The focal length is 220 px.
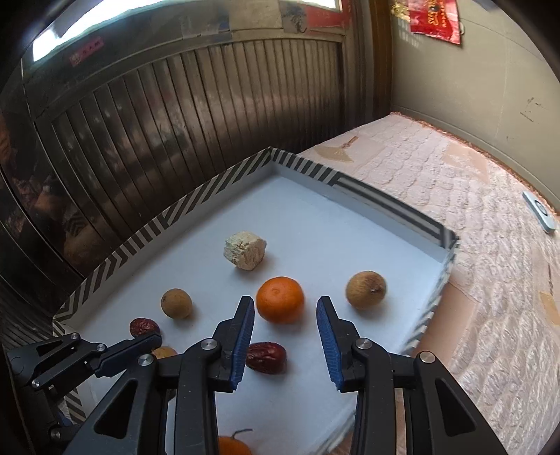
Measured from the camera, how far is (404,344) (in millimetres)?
113

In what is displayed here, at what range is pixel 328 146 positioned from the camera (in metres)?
0.303

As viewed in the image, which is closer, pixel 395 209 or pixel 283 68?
pixel 395 209

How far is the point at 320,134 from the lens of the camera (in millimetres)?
480

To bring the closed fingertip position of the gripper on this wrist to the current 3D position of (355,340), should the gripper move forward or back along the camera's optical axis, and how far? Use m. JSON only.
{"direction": "back", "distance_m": 0.051}

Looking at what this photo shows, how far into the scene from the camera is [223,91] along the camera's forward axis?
26.3 centimetres

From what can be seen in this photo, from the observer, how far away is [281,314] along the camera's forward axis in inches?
5.03

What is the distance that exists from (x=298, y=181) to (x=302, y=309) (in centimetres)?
15.2

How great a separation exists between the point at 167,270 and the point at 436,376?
0.210 m

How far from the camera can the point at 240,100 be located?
0.293m

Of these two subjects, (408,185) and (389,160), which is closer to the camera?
(408,185)

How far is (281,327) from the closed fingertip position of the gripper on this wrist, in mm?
21

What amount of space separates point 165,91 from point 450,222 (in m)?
0.391

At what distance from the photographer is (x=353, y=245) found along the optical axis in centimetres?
17.7

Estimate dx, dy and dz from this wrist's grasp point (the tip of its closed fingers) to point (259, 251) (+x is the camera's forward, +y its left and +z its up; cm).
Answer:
(3.9, 1.9, 3.4)

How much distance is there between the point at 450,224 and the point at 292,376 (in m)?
0.214

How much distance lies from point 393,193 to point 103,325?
34.3cm

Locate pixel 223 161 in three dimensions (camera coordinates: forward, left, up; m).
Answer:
(0.343, 0.100, 0.151)

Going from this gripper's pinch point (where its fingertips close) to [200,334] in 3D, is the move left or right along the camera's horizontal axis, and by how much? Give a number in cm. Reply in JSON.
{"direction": "left", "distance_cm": 6.1}

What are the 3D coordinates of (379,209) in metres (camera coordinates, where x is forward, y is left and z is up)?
(0.176, -0.088, 0.035)

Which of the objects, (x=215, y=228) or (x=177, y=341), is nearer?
(x=177, y=341)

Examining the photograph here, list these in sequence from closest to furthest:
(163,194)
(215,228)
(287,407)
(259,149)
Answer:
(287,407) < (215,228) < (163,194) < (259,149)

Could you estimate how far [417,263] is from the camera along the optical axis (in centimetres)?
15.6

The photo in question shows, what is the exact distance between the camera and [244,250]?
0.507 ft

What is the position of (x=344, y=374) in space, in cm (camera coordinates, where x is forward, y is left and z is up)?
(6.5, -2.2, -4.5)

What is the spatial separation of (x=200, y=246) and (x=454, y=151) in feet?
1.507

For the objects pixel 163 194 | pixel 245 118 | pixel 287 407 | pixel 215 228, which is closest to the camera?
pixel 287 407
